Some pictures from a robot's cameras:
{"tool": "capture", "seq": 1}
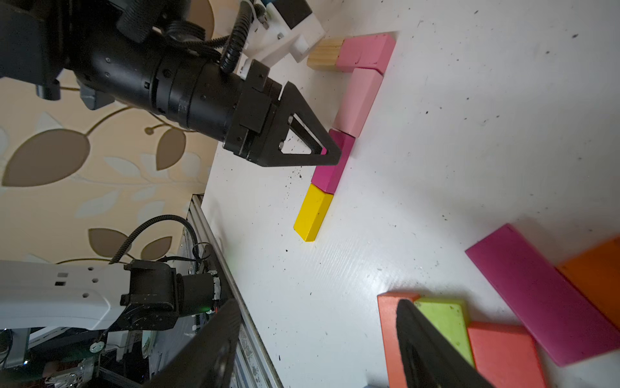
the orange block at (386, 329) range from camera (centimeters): 16.2
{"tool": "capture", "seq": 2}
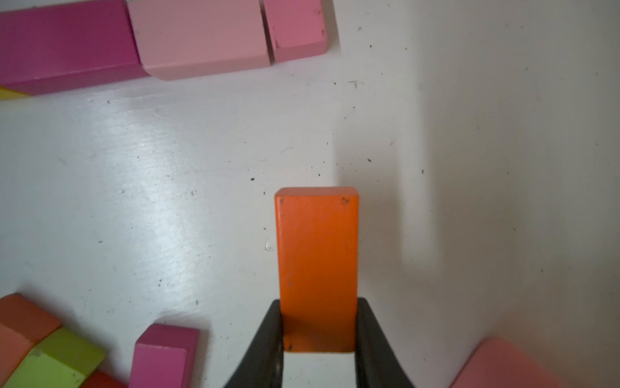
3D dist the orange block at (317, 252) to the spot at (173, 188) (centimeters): 9.7
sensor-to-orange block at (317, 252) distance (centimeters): 8.1
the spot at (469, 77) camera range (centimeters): 14.4
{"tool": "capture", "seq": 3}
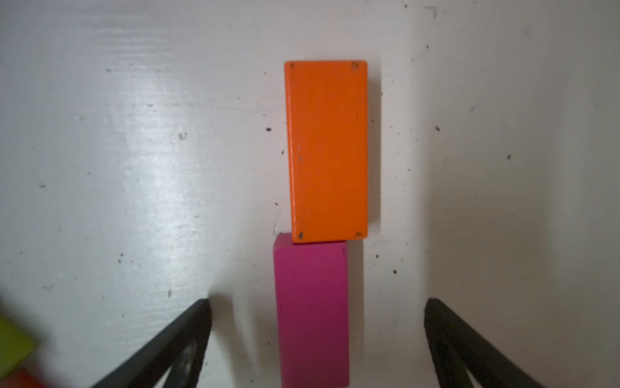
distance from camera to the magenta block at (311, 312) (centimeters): 8.8
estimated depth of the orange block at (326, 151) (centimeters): 8.0
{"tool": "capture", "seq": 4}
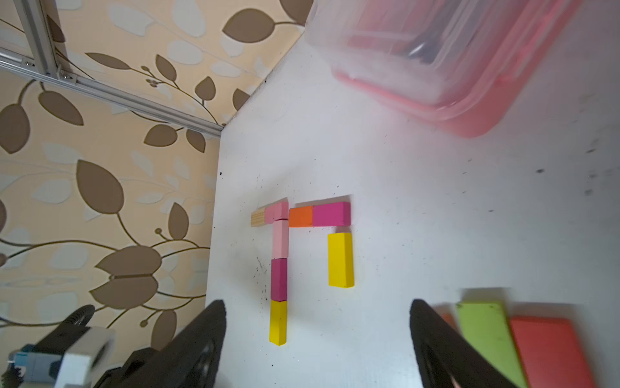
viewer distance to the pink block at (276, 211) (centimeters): 39.2
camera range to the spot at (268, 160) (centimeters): 47.8
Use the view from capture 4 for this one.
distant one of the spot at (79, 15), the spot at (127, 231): spot at (127, 231)
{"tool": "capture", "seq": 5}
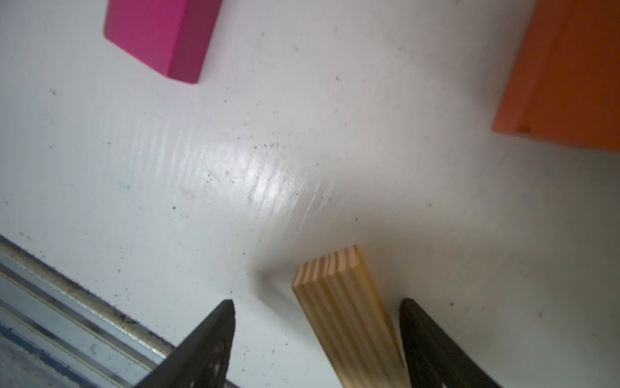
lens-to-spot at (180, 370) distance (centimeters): 6.1
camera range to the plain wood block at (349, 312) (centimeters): 8.7
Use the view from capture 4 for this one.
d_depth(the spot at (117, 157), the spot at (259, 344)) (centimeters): 24.6
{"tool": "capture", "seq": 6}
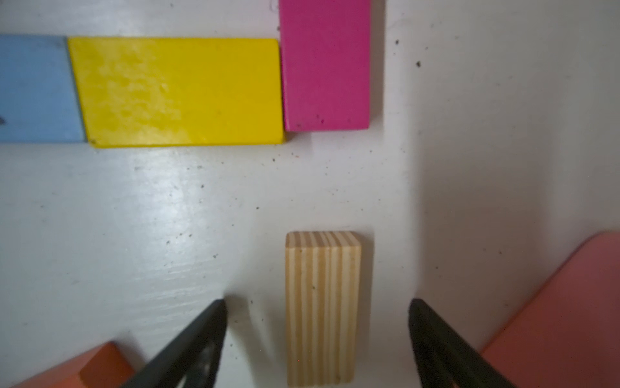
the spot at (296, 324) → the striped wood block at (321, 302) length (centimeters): 1.4
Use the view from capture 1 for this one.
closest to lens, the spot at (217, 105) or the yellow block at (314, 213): spot at (217, 105)
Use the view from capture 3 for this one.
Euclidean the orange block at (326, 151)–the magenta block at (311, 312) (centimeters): 6.1
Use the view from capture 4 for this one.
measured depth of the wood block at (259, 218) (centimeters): 44.2
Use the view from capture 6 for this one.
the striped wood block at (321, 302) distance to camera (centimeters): 9.0
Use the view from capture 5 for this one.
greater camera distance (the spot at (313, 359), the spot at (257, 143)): spot at (313, 359)
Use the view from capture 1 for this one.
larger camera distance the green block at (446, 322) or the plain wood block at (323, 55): plain wood block
